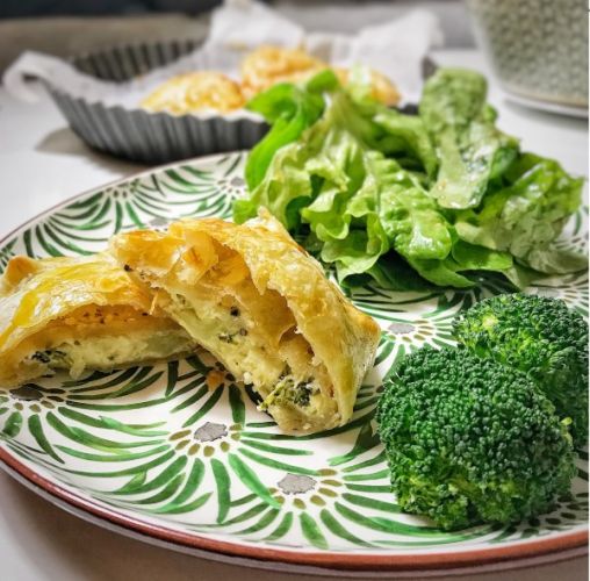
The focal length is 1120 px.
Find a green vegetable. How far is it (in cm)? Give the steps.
Position in the image: (408, 185)
Edge pixels: (254, 150), (582, 258)
Size in pixels = sqrt((582 - 254)^2 + (258 - 150)^2) = 345 px
Physical size: about 14.3 cm
Depth = focal length * physical size / size in pixels = 1120 * 14.3 / 345 = 46.4 cm
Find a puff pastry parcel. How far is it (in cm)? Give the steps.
Position in the image: (259, 313)
Edge pixels: (134, 231), (357, 389)
Size in pixels = sqrt((357 - 134)^2 + (389 - 231)^2) = 273 px
Physical size: about 8.7 cm
Depth = focal length * physical size / size in pixels = 1120 * 8.7 / 273 = 35.7 cm
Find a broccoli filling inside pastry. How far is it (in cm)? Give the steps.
Position in the image: (249, 336)
Edge pixels: (179, 259), (332, 422)
Size in pixels = sqrt((332 - 179)^2 + (422 - 259)^2) = 224 px
Physical size: about 7.1 cm
Depth = focal length * physical size / size in pixels = 1120 * 7.1 / 224 = 35.5 cm
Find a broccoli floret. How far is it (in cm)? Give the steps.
Position in the image: (472, 440)
Edge pixels: (386, 387), (560, 494)
Size in pixels = sqrt((560 - 386)^2 + (494 - 387)^2) = 204 px
Physical size: about 5.5 cm
Depth = focal length * physical size / size in pixels = 1120 * 5.5 / 204 = 30.2 cm
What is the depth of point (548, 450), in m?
0.301
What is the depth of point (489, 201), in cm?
45.8
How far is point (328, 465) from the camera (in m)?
0.329
